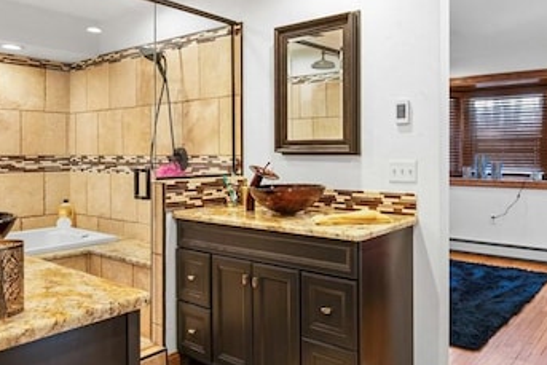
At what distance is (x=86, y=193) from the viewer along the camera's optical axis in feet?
12.1

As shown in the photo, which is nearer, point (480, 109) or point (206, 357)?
point (206, 357)

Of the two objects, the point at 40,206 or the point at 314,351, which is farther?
the point at 40,206

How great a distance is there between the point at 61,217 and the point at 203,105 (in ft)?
4.51

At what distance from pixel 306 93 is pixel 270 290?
3.82 feet

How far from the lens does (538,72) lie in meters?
4.82

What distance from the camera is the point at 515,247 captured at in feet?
17.0

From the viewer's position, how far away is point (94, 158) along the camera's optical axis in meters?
3.67

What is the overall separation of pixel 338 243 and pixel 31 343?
126cm

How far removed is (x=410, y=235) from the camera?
2.38 meters

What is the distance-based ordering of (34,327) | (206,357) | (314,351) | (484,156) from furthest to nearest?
(484,156)
(206,357)
(314,351)
(34,327)

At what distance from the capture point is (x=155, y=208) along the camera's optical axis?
2.89 meters

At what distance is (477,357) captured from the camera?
2.83 m

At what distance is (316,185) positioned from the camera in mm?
2595

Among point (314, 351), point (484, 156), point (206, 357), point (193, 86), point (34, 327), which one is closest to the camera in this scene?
point (34, 327)

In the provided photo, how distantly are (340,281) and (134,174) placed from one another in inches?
75.0

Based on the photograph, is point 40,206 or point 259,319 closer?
point 259,319

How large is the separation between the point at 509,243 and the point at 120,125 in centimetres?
434

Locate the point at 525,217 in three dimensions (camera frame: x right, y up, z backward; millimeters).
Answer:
(2876, -400, -5117)

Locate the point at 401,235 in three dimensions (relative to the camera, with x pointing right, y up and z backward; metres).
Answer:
(0.64, -0.26, -2.31)

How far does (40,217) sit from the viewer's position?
141 inches

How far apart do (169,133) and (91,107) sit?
2.23 feet

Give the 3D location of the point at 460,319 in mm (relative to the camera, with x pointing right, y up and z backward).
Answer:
(1384, -1007, -3421)
